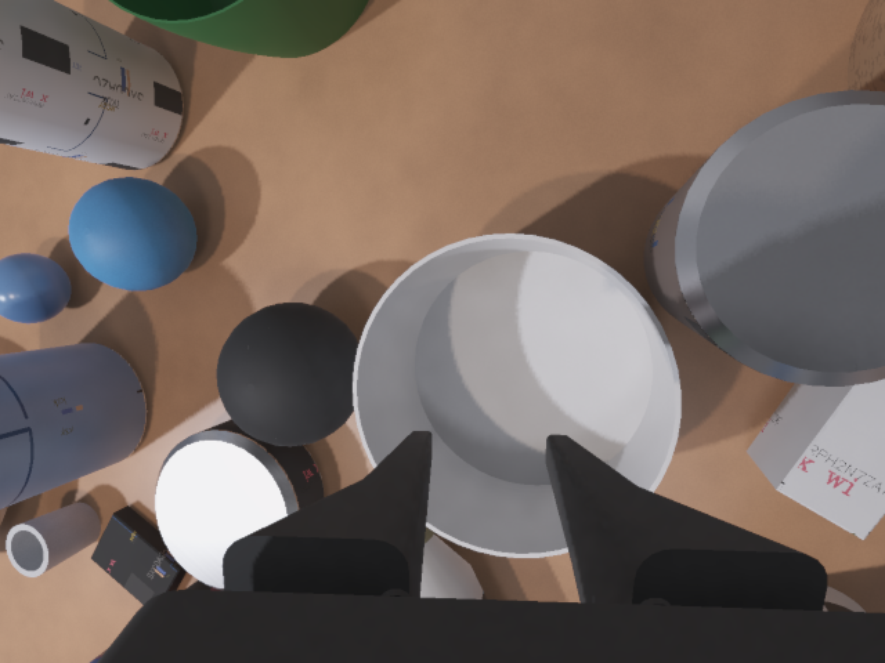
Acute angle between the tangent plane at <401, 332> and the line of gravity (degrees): 3
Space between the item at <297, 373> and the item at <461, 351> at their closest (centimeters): 1.4
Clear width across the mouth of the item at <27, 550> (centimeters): 2.4
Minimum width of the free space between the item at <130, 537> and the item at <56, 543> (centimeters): 0.8
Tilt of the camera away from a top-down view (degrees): 17
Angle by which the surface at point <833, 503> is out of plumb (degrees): 90
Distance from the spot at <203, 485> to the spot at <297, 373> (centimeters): 9.8
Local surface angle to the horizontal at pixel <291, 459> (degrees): 90
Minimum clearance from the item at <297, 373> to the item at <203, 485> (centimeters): 1.0
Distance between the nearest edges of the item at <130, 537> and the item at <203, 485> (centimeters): 2.4
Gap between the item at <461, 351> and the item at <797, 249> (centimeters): 0.6
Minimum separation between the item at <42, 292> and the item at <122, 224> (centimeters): 4.1
